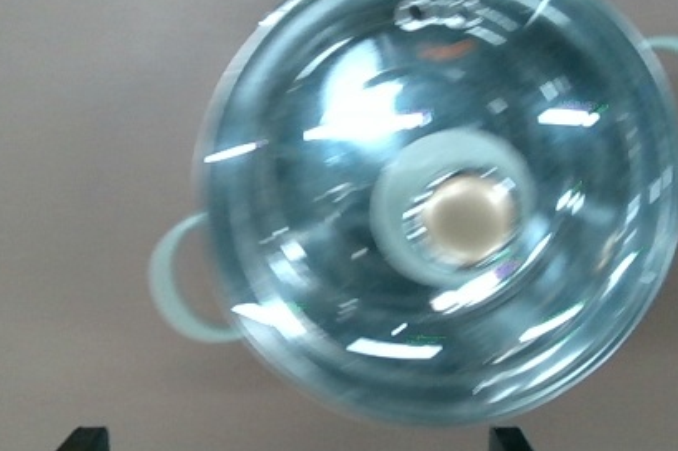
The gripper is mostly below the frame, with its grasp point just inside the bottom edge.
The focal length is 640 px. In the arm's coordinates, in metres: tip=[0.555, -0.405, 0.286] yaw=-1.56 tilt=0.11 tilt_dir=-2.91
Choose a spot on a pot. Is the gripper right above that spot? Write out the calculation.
Pot: at (445, 183)
Where the gripper would land: (314, 244)
Gap right in the image: about 0.058 m
Gap up in the image: about 0.046 m
Image right, in the arm's axes = (cos(yaw), sin(yaw)) = (cos(-1.56), sin(-1.56)) = (0.011, -1.000)
Image up, in the arm's axes = (-sin(yaw), cos(yaw)) = (1.000, 0.011)
Move = gap right * image right + gap up * image up = 0.058 * (0.011, -1.000) + 0.046 * (1.000, 0.011) = (0.047, -0.057) m
New position = tip + move = (0.555, -0.405) + (0.047, -0.057) = (0.602, -0.462) m
Length of the move = sqrt(0.047^2 + (-0.057)^2) = 0.074 m
Lined up (within 0.02 m)? 0.074 >= 0.02, so no
